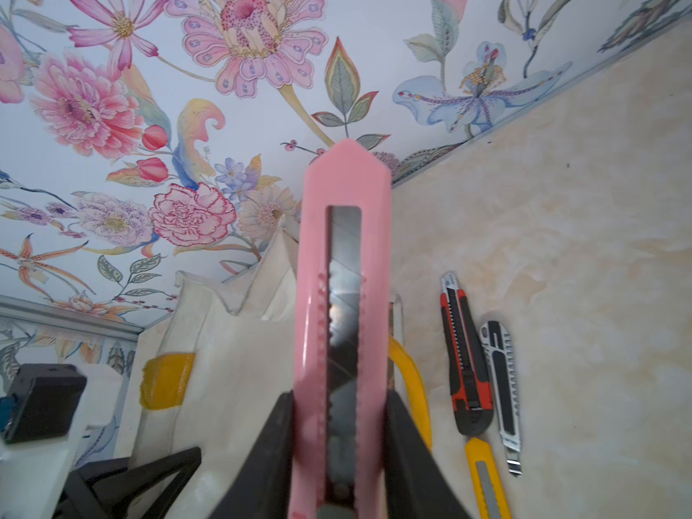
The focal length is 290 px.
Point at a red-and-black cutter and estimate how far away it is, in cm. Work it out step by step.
Pixel: (467, 360)
Opposite edges: (448, 355), (482, 351)
Size in the image = √((482 - 448)² + (355 - 351)²) = 34 px
Physical size ≈ 3.6 cm
Depth = focal length · physical size / size in the image = 290 · 3.6 / 34 = 30.7 cm
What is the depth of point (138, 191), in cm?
43.6
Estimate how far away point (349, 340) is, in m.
0.08
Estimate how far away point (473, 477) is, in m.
0.28
